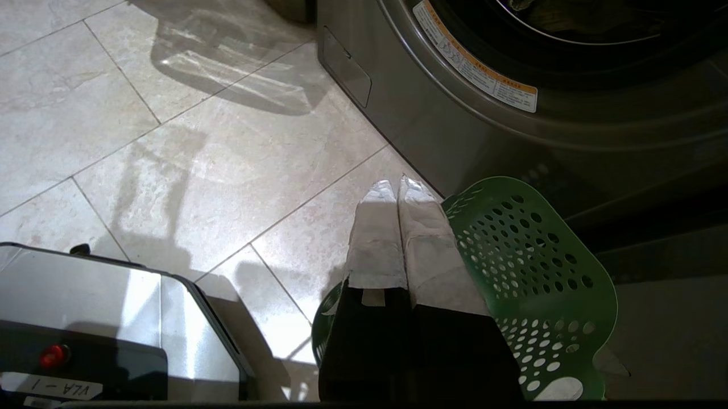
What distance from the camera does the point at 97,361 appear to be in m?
0.459

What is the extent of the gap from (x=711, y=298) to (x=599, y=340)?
0.136 meters

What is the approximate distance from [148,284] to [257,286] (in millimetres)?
275

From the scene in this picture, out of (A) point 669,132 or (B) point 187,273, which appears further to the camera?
(B) point 187,273

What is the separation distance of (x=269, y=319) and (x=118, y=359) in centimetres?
29.6

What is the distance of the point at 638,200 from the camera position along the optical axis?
0.486 meters

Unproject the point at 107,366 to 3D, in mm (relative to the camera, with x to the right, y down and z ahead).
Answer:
(-335, 205, 460)

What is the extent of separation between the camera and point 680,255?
46.3 cm

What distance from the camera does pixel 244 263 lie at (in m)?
0.751

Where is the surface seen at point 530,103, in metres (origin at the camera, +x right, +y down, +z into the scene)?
(0.231, -0.148, 0.523)

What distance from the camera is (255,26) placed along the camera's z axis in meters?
0.913

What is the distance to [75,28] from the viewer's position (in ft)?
2.748

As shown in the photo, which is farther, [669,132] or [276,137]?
[276,137]

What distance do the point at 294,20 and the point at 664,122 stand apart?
814mm

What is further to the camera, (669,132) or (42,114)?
(42,114)

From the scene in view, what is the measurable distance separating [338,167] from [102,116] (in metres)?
0.530

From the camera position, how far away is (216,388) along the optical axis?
1.521 ft

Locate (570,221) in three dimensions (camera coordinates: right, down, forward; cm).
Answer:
(33.2, 2.6, 60.1)

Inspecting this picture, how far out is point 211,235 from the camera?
75.6 centimetres

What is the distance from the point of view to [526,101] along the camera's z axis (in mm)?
526

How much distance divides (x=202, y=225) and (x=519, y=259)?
63.0cm
